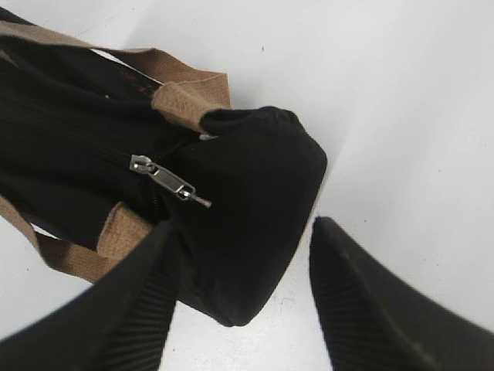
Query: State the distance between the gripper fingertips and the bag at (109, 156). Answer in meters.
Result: 0.085 meters
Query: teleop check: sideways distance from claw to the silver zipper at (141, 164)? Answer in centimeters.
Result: 4.4 centimeters to the left
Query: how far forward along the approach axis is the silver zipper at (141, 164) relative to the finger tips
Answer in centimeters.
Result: 5.4 centimeters
